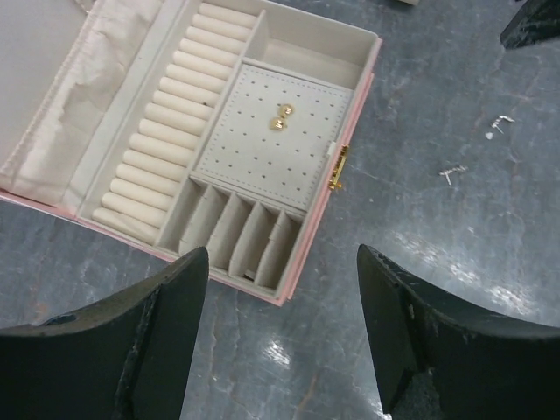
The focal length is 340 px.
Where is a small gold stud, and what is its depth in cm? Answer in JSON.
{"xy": [286, 109], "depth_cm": 27.3}
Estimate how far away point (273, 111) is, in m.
0.275
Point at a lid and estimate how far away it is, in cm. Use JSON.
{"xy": [49, 124], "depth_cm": 23.7}
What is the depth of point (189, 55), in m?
0.299
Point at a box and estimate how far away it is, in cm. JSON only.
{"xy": [154, 144], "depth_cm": 28.3}
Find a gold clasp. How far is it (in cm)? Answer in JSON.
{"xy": [333, 184], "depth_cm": 26.1}
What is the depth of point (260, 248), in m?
0.279
